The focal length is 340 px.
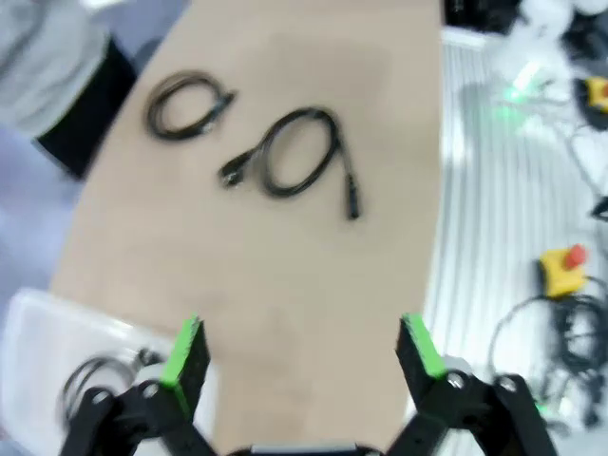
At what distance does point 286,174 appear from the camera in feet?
1.63

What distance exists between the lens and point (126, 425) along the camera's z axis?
0.286 ft

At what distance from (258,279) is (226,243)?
7.1 cm

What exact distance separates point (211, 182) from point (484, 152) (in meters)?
0.54

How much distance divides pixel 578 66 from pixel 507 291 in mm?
720

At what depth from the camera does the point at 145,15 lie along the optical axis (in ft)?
6.61

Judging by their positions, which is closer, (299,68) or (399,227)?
(399,227)

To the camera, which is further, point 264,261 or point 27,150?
point 27,150

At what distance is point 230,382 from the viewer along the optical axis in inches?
16.17

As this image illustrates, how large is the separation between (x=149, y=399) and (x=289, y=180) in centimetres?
42.4

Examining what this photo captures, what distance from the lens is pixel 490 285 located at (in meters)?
0.55

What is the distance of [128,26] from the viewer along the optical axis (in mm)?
1966

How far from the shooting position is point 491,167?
2.032 feet

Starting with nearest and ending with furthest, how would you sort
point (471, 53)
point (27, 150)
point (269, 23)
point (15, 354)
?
point (15, 354), point (269, 23), point (471, 53), point (27, 150)

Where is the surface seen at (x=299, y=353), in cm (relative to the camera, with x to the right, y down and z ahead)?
(-0.3, 14.8, 41.3)

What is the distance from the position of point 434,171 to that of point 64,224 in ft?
6.28

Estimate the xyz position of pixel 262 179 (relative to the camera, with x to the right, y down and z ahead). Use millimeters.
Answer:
(-57, -80, 487)

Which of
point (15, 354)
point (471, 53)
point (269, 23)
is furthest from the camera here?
point (471, 53)

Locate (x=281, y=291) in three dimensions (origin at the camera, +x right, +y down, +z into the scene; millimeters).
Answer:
(-27, 73, 442)

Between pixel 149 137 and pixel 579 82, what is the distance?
1.03 meters

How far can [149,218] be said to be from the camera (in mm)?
503

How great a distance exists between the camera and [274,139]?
0.50m
